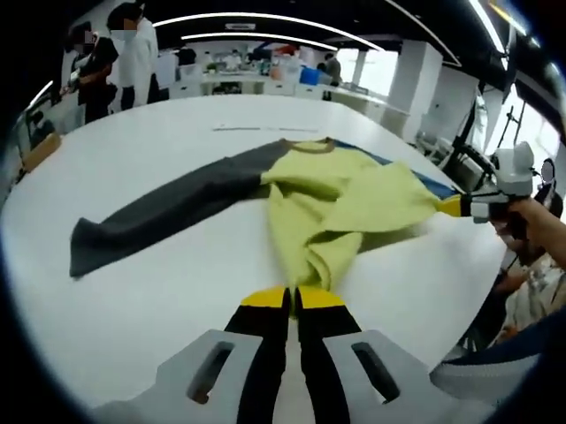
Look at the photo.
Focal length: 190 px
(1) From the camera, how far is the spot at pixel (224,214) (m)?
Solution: approximately 0.223 metres
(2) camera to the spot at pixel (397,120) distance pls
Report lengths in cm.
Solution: approximately 314.1 centimetres
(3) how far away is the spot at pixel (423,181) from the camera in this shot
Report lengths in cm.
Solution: approximately 38.7 centimetres
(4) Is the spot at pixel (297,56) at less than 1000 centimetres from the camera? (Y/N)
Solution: Y
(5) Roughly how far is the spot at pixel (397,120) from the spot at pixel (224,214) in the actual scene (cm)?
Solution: approximately 415.8 centimetres
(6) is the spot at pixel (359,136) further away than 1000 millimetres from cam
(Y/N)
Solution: N
